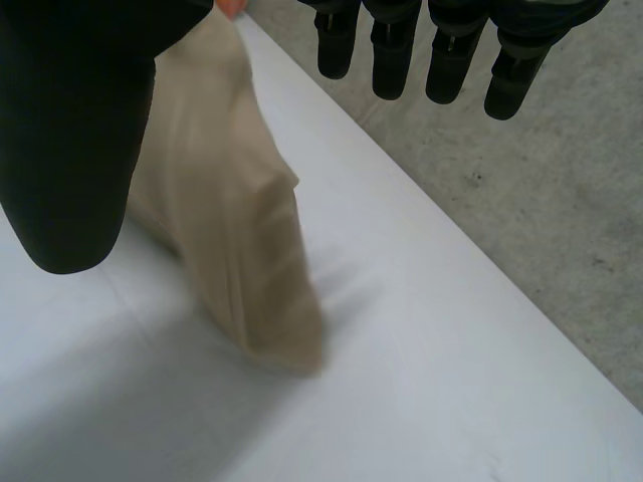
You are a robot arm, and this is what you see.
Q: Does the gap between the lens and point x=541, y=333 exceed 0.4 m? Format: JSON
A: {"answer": true}
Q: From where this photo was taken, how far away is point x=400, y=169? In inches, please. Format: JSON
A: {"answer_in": 26.5}
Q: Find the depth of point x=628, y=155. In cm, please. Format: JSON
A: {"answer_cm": 51.4}
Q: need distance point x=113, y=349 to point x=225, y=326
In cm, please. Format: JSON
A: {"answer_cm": 5.9}
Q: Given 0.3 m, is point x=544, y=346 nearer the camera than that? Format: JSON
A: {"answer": false}
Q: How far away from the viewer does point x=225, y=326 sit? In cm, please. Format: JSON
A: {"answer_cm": 22.6}
